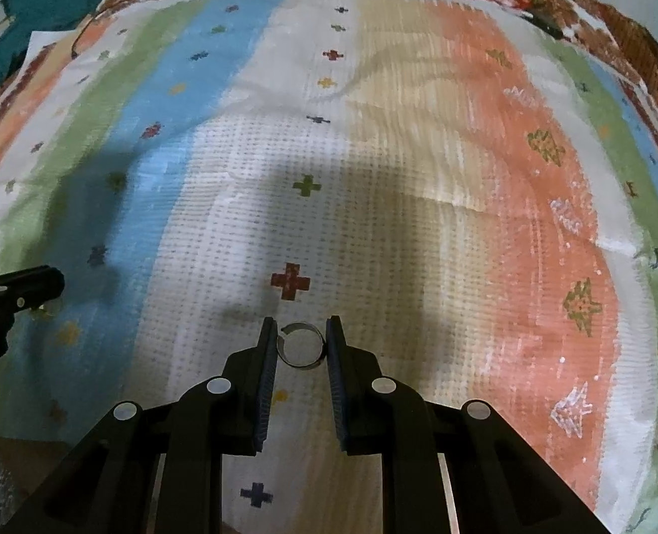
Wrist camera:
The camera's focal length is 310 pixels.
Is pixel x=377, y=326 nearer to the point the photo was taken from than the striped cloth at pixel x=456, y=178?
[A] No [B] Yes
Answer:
B
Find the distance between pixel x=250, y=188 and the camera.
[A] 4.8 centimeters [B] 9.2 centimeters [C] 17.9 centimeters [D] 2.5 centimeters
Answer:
C
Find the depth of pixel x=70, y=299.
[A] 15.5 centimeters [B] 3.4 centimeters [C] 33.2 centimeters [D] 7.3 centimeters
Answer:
A
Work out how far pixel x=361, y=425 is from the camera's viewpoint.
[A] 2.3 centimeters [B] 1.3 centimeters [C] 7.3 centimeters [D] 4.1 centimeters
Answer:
C
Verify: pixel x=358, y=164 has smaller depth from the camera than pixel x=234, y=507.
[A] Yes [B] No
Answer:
B
